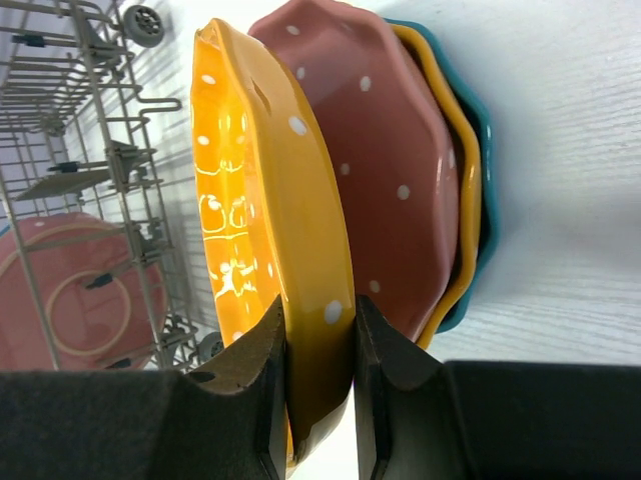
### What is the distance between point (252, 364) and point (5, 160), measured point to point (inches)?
It's about 32.0 in.

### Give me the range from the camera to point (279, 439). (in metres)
It's roughly 0.099 m from the lens.

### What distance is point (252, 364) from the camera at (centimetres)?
Roughly 8.2 cm.

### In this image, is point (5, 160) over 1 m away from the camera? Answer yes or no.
no

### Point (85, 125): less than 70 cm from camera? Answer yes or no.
yes

